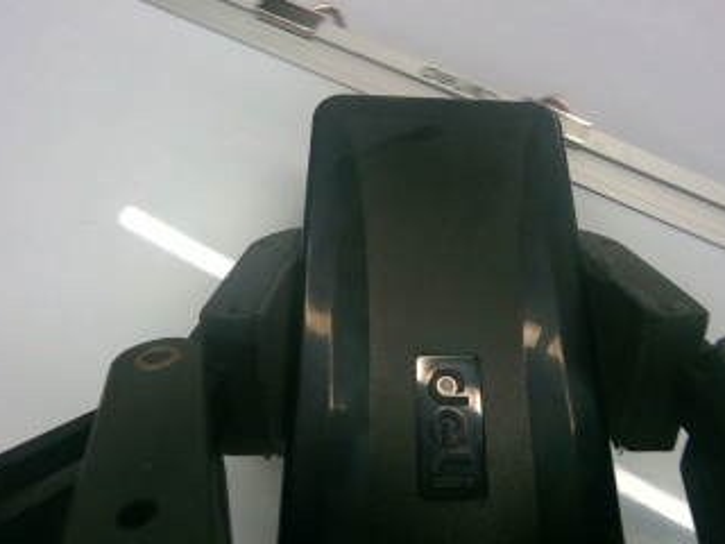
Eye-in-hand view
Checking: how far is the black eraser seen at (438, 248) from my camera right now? around 3.3 inches
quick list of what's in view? whiteboard with metal frame, metal clips, black deli-branded block, gripper fingers
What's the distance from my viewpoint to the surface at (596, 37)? around 6.2 inches
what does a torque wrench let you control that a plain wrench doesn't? how tightly a fastener is turned
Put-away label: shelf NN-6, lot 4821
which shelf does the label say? NN-6
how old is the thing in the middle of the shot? Can't tell its age from a photo.
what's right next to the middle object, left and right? A dark gripper pad sits against each side of it.
